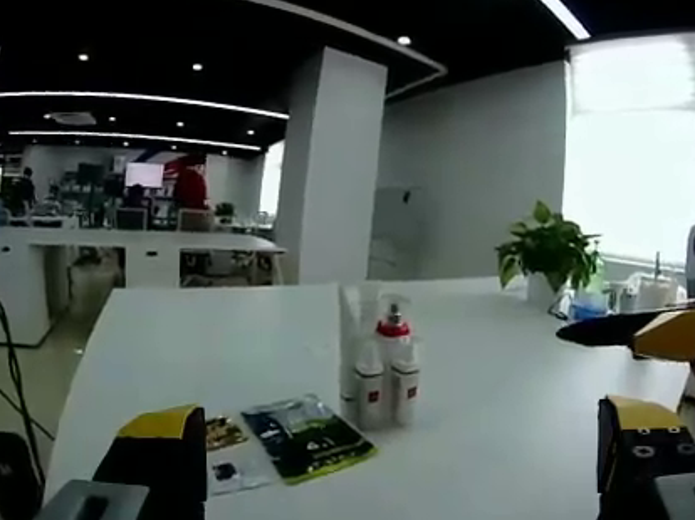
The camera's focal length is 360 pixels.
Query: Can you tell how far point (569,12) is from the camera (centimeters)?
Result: roughly 152 centimeters
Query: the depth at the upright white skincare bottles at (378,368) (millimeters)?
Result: roughly 399 millimeters
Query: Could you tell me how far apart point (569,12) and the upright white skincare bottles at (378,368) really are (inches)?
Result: roughly 96 inches
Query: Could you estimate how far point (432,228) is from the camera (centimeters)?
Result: roughly 332 centimeters
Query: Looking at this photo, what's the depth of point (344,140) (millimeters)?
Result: roughly 2857 millimeters
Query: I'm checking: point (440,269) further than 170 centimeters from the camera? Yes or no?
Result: yes
